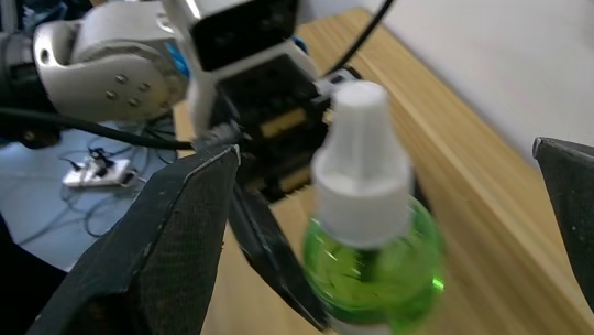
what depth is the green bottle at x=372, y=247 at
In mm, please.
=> 115 mm
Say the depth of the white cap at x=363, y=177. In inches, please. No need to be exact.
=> 4 in
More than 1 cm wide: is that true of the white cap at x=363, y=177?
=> yes
